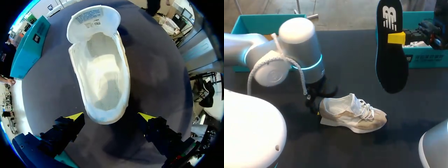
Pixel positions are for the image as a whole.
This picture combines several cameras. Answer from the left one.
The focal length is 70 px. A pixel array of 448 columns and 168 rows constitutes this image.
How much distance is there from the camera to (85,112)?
0.194 metres

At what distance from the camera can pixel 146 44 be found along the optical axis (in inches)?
8.27

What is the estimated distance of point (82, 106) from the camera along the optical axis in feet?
0.644

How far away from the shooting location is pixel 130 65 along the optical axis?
0.203 metres

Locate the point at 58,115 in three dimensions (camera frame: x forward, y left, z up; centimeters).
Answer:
(19.5, 18.7, -10.7)

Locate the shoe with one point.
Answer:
[101,77]

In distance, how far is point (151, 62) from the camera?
0.665 ft

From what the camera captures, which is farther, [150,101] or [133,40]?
[133,40]

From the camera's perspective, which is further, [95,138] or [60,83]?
[60,83]

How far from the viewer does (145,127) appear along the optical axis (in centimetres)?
7.5

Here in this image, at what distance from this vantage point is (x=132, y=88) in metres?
0.197

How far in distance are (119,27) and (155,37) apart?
150 millimetres

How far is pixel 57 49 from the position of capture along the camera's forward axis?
0.223 m

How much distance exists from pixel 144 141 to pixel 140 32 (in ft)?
1.303

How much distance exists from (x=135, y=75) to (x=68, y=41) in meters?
0.289

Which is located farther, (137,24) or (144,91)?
(137,24)

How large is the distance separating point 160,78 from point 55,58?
0.385 m

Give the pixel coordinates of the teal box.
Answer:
(29, 45)

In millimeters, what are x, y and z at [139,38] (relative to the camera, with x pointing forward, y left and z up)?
(213, -101, 171)
